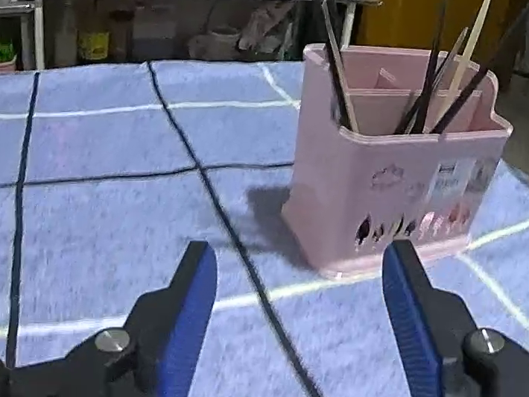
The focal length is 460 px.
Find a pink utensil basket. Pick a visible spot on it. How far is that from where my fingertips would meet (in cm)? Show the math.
Where the fingertips would meet: pixel (296, 254), depth ~ 13.1 cm
Pink utensil basket: pixel (363, 192), depth ~ 29.0 cm
Forward = object depth - fingertip depth = 29.0 - 13.1 = 15.9 cm
Right of the fingertips ~ 4.2 cm
Down from the fingertips ~ 0.2 cm
Distance = sqrt(forward**2 + right**2 + down**2) = sqrt(15.9**2 + 4.2**2 + 0.2**2) = 16.4 cm
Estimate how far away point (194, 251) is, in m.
0.113
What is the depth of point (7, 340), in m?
0.208
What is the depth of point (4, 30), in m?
1.098
